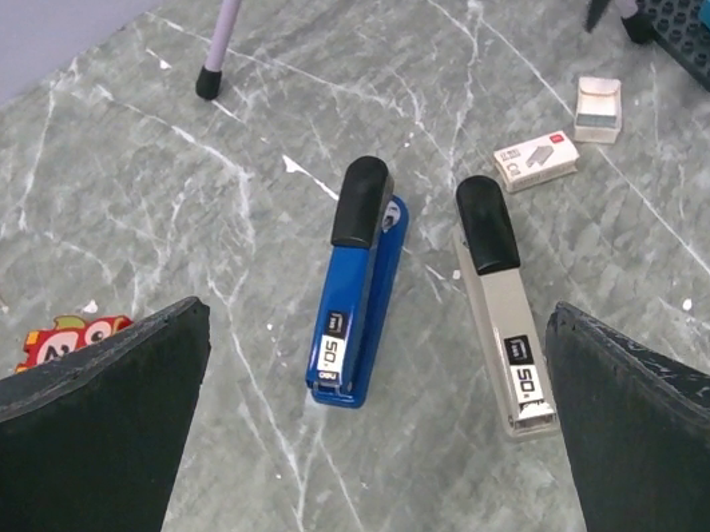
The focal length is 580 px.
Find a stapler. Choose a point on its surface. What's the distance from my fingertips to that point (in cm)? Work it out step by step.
Where the fingertips would meet: at (376, 312), depth ≈ 14.9 cm
Stapler: at (371, 214), depth ≈ 35.1 cm
Forward = object depth - fingertip depth = 35.1 - 14.9 = 20.2 cm
Right of the fingertips ≈ -1.1 cm
Down from the fingertips ≈ -3.5 cm
Distance = √(forward² + right² + down²) = √(20.2² + (-1.1)² + (-3.5)²) = 20.5 cm
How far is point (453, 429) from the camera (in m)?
0.331
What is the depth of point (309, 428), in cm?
34.2
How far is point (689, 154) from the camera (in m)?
0.412
